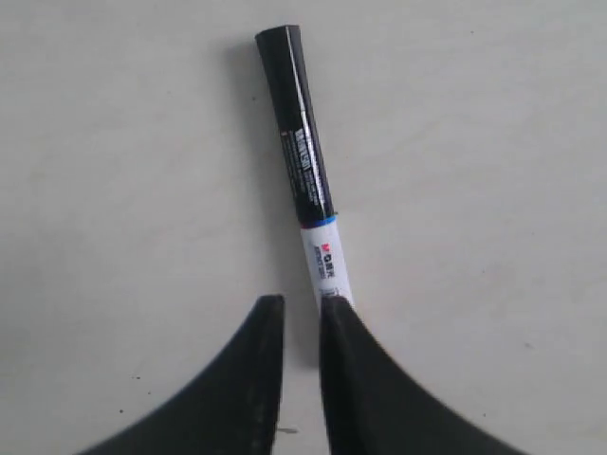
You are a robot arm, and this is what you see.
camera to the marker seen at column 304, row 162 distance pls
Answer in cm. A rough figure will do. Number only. 18
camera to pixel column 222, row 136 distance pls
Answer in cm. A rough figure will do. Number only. 19
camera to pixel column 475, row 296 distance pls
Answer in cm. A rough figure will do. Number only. 20
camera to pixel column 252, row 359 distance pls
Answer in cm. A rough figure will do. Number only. 8
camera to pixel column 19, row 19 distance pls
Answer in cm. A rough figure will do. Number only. 19
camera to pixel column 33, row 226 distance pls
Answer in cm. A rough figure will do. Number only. 20
